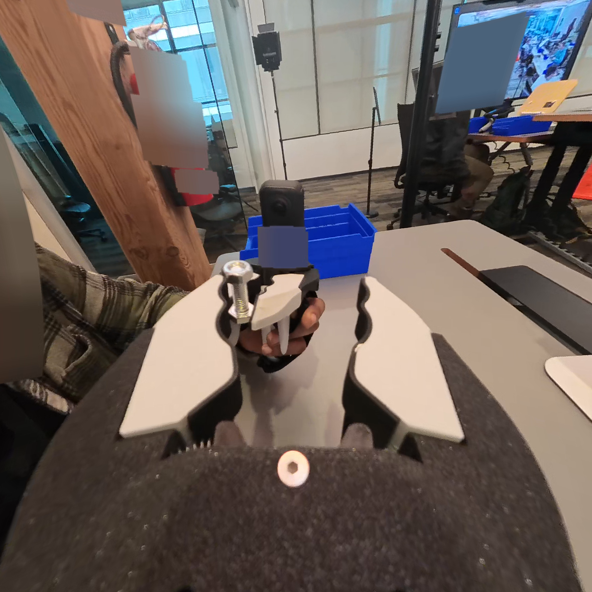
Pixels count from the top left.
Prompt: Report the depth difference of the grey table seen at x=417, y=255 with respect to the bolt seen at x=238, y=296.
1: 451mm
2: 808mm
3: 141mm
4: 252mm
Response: 1

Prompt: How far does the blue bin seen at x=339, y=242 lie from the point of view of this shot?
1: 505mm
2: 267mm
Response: 1

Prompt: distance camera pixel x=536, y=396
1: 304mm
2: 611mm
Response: 1

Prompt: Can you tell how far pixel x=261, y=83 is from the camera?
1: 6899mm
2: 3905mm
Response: 2

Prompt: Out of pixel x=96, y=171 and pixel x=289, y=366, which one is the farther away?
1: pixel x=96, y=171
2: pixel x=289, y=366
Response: 1

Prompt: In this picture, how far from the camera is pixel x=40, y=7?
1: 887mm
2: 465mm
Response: 2

